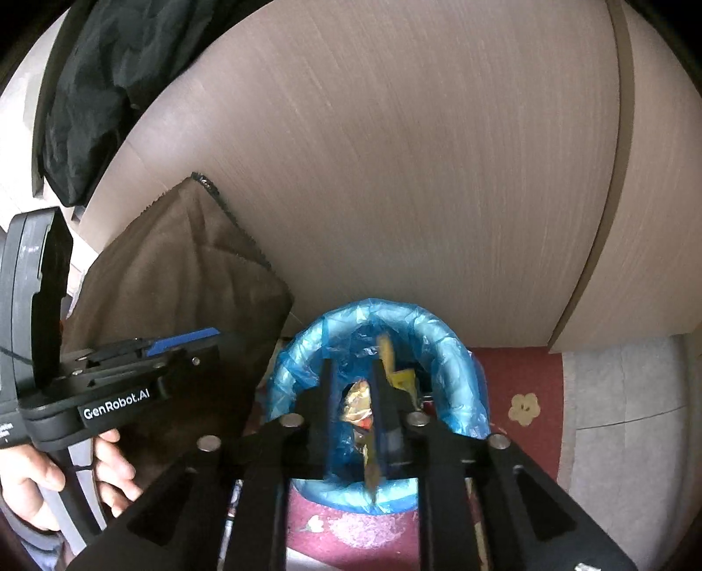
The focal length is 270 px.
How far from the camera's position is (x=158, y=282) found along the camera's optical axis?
19.4cm

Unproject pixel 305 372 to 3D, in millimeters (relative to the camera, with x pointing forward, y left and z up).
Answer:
(326, 56, -94)

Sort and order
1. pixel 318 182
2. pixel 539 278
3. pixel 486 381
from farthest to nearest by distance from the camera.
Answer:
pixel 486 381 > pixel 539 278 > pixel 318 182

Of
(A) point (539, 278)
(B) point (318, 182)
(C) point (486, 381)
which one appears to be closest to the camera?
(B) point (318, 182)

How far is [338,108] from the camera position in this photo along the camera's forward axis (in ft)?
0.507

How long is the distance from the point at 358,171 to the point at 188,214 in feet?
0.545

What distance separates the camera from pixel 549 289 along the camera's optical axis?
0.830 ft

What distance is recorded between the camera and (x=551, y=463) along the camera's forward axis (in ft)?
1.067

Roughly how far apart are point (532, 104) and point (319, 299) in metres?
0.345

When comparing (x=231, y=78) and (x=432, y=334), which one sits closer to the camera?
(x=231, y=78)

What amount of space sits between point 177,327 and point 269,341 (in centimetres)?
12.4

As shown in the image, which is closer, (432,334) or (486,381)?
(432,334)

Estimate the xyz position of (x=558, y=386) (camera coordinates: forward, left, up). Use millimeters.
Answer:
(396, -412, -178)

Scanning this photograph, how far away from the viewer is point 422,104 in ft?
0.456

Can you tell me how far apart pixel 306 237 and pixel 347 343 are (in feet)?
0.464

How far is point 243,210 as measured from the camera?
26.5cm

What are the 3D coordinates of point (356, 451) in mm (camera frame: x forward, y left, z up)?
(349, -10, -226)

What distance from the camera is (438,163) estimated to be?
17.5cm

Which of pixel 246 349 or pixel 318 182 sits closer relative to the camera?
pixel 318 182

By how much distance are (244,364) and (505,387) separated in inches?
18.25

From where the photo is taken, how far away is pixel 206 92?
14.7 centimetres

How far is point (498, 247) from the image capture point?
0.227 meters

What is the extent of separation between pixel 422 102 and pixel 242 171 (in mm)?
169
